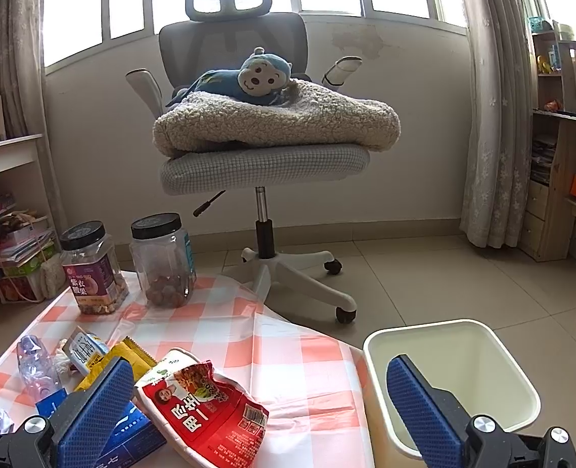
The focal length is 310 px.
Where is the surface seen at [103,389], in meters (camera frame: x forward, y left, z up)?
(0.078, 0.059, -0.049)

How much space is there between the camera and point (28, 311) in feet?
3.260

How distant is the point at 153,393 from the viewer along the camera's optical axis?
26.5cm

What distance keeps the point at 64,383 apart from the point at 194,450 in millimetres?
266

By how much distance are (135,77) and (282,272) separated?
0.685 m

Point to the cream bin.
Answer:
(454, 388)

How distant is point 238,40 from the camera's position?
967 millimetres

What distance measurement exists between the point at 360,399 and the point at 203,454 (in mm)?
195

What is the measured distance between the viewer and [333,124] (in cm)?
62.2

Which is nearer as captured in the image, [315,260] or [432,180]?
[315,260]

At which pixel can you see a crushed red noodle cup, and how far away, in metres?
(207, 419), 0.263 metres

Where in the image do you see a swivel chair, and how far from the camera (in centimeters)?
(262, 161), 59.7 centimeters

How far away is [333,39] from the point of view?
1178 mm

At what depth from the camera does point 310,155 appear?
0.620m

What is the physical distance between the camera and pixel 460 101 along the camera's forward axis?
127.9 centimetres

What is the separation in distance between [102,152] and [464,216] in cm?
172.9

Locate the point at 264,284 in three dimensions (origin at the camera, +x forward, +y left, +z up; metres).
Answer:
(0.905, 0.068, -0.146)

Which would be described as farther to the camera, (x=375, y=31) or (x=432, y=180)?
(x=432, y=180)

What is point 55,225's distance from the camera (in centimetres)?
121.7

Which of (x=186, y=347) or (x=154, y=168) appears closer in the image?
(x=186, y=347)
